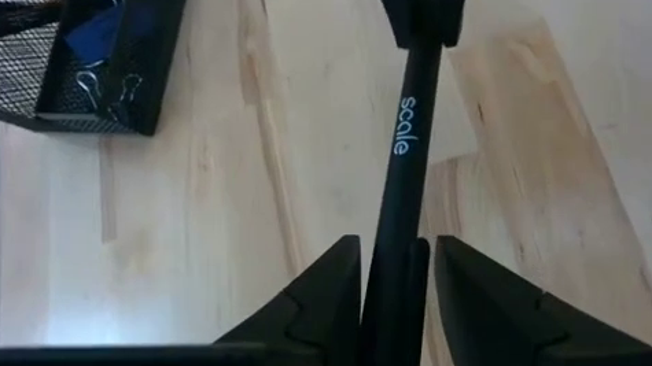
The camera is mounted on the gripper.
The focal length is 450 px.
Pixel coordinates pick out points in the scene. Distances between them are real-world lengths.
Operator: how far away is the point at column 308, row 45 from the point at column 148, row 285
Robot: approximately 0.153 metres
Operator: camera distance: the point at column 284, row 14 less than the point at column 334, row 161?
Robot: no
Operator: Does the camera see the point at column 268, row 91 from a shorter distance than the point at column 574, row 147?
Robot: no
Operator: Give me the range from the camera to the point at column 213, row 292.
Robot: approximately 0.226 metres
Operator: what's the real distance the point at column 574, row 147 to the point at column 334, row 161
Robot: approximately 0.105 metres
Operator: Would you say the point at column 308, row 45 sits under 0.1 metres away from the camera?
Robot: no
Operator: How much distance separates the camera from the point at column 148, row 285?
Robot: approximately 0.243 metres
